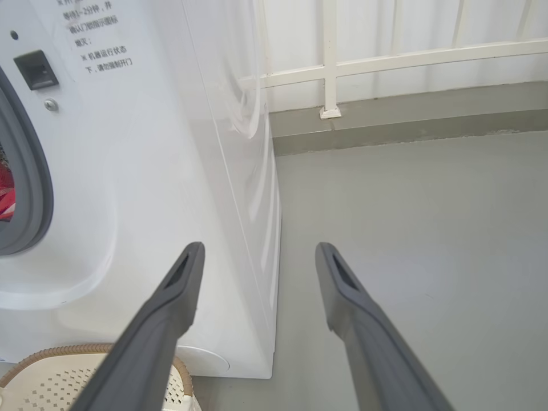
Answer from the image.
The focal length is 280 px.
depth from camera for the white railing at [331, 63]
I need it in cm. Roughly is fine.
83 cm
depth from camera for point [192, 348]
I need it in cm. Roughly is fine.
34 cm
depth from camera for point [360, 35]
I need it in cm. Roughly is fine.
84 cm
depth from camera for point [479, 256]
I need it in cm. Roughly is fine.
55 cm
depth from camera for point [38, 206]
I need it in cm. Roughly is fine.
23 cm
depth from camera for point [200, 105]
I need it in cm. Roughly is fine.
17 cm
What depth would a depth sensor at the camera report for point [424, 179], in cm? Roughly is fine.
75 cm
